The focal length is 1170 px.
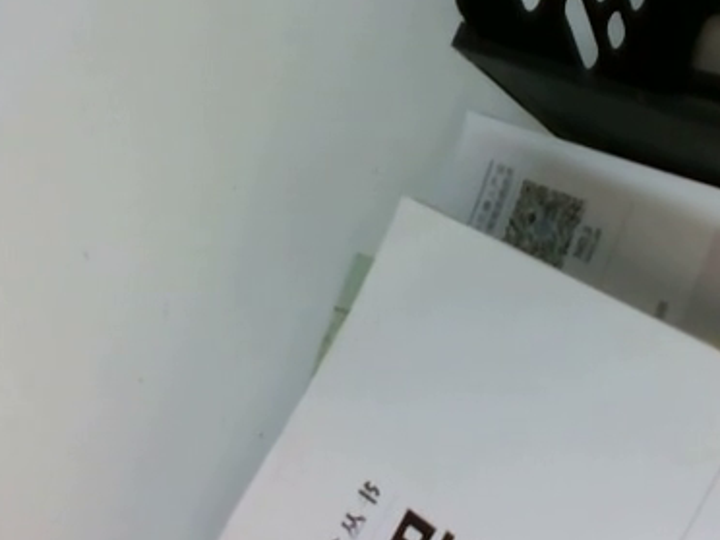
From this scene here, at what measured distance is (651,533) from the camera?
9.32 inches

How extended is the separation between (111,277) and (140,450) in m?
0.079

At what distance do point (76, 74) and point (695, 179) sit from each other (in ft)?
1.089

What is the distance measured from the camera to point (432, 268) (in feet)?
0.948

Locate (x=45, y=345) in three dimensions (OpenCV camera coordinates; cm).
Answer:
(-13.2, 3.2, 50.0)

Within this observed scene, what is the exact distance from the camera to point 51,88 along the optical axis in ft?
1.811

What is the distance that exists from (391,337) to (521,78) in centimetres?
7.3

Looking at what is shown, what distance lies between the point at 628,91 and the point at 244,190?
0.221m

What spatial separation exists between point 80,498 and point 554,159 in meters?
0.245

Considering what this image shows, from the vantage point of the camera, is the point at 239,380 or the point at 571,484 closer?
the point at 571,484

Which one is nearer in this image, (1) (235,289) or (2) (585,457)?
(2) (585,457)

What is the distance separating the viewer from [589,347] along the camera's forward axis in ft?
0.846

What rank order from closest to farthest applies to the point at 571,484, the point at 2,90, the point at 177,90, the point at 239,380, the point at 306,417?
the point at 571,484
the point at 306,417
the point at 239,380
the point at 177,90
the point at 2,90

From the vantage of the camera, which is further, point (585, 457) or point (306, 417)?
point (306, 417)

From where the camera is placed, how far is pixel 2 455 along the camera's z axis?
49.5 centimetres

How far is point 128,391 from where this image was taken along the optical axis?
463 mm

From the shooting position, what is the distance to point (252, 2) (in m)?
0.490

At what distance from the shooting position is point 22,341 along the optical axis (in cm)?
51.0

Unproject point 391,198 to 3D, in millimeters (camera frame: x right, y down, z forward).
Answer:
(11, -25, 415)

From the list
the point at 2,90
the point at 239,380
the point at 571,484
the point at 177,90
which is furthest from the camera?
the point at 2,90

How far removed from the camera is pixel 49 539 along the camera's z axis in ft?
1.523

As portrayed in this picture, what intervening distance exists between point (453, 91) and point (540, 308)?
0.162 m

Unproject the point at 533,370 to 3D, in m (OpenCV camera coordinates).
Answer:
(0.039, 0.023, 0.264)
